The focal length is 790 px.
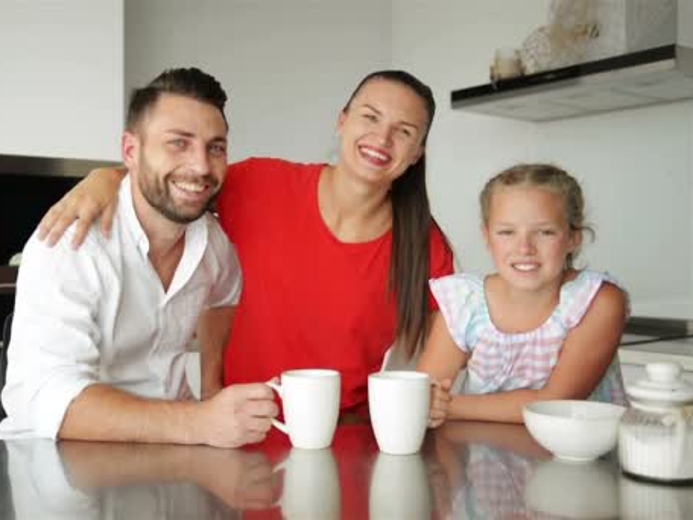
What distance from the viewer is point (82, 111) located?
8.69 ft

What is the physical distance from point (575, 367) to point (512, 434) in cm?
26

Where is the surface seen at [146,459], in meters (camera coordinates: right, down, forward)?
(-0.23, 0.23, 0.90)

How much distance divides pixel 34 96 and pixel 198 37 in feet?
3.30

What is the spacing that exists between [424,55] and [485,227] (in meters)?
2.36

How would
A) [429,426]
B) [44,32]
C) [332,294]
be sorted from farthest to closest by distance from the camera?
[44,32] → [332,294] → [429,426]

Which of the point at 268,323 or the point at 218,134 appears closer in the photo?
the point at 218,134

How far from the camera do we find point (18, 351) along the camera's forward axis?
117cm

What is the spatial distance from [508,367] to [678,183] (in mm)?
1627

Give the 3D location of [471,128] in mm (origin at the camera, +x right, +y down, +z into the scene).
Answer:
(544, -571, 3470)

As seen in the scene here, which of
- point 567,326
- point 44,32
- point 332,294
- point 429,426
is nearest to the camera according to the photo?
point 429,426

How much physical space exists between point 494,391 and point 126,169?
0.81 m

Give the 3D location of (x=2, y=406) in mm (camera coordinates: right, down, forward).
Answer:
(-604, 258, 1374)

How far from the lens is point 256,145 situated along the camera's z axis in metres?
3.56

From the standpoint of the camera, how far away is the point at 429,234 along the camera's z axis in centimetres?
170

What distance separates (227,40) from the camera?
3.48 metres

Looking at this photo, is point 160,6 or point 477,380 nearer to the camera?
point 477,380

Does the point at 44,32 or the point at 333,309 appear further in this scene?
the point at 44,32

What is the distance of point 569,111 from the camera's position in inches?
117

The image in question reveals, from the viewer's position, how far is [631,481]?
2.80 ft

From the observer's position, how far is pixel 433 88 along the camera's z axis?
365 centimetres

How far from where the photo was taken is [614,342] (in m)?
1.37

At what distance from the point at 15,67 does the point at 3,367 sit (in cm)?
147
